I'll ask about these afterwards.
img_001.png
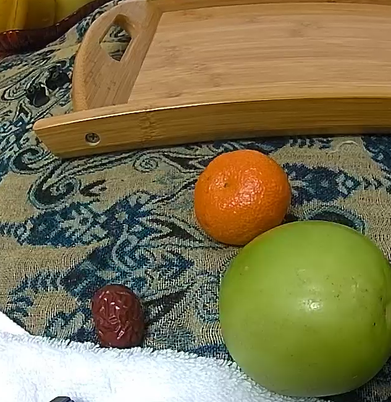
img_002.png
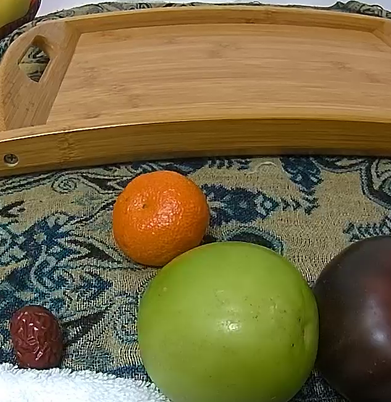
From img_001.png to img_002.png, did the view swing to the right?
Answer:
yes
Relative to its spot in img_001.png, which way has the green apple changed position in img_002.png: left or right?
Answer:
left
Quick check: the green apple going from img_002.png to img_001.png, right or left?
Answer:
right
